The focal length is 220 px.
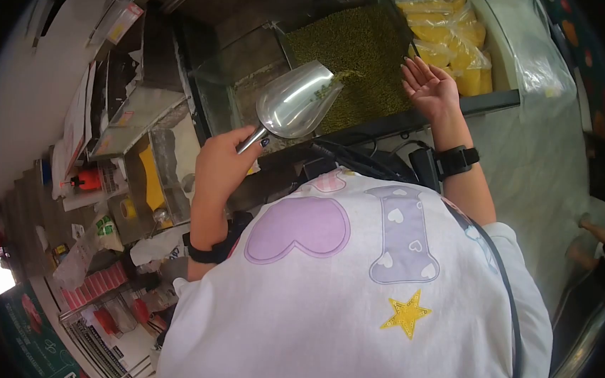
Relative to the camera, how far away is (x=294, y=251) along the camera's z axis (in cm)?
14.8

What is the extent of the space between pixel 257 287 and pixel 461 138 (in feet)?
1.015

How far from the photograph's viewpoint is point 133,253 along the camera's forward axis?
1240 mm

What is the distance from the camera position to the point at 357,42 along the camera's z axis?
45.1 centimetres

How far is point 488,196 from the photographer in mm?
228

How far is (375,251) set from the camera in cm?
14.0

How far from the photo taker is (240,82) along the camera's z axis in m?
0.692

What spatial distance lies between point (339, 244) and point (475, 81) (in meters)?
0.584

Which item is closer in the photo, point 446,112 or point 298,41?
point 446,112

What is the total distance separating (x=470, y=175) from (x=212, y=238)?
14.21 inches

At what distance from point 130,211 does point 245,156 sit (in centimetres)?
91.9

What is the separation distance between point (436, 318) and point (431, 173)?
217 millimetres

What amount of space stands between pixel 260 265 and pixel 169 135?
84.6 centimetres

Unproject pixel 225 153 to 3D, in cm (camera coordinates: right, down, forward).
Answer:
(-9.4, -4.4, 25.3)

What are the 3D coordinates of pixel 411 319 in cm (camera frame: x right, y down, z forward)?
(7.3, 8.7, 11.4)

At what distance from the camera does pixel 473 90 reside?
0.407m

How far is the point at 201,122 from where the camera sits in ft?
1.770

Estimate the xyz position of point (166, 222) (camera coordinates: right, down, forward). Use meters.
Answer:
(-0.579, 0.138, 0.794)

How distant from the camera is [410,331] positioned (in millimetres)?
110
